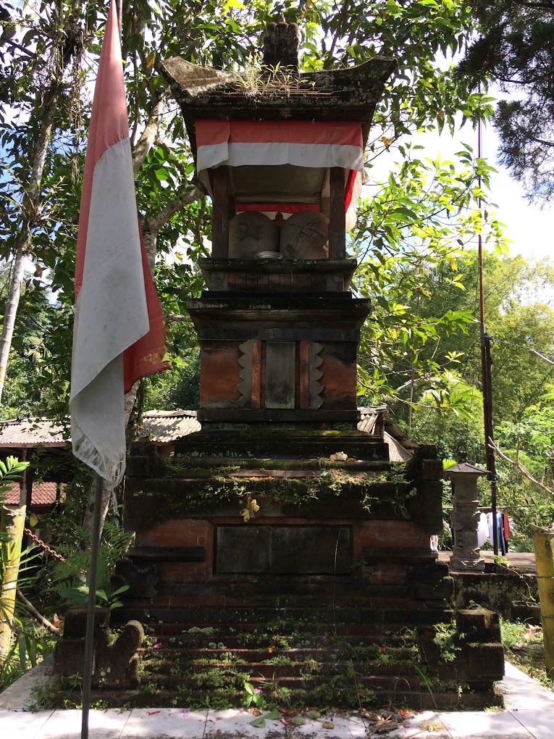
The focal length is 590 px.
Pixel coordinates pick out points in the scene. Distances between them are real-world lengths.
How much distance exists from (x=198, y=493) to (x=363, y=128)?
3802mm

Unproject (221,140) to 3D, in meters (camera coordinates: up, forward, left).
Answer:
(2.10, 5.38, 0.51)

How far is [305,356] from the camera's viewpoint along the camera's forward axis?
5215 millimetres

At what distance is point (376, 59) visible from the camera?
5289 millimetres

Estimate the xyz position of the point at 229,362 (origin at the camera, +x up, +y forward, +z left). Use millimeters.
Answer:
(62, 5246, 421)

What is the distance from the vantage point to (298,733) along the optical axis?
3393 mm

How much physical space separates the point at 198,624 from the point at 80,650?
797mm

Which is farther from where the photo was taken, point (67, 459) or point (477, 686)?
point (67, 459)

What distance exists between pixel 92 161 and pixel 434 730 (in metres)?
4.01

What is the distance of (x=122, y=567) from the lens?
4.24m

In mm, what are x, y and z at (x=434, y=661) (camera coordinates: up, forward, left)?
(-1937, 3889, -1047)

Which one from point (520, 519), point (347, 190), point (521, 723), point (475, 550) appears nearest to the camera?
point (521, 723)

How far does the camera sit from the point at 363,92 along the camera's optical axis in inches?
209

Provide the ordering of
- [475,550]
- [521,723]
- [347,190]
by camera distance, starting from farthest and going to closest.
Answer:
[475,550] > [347,190] > [521,723]

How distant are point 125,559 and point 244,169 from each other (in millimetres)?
3909

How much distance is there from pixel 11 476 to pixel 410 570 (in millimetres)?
3399

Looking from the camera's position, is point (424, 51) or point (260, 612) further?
point (424, 51)

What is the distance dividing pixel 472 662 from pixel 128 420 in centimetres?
568

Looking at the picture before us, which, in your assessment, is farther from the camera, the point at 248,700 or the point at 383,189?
the point at 383,189

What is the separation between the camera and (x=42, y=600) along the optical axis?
30.1 feet

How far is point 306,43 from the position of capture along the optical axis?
9.24 m

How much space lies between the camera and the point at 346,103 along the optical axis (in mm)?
5312

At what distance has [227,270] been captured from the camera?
541cm
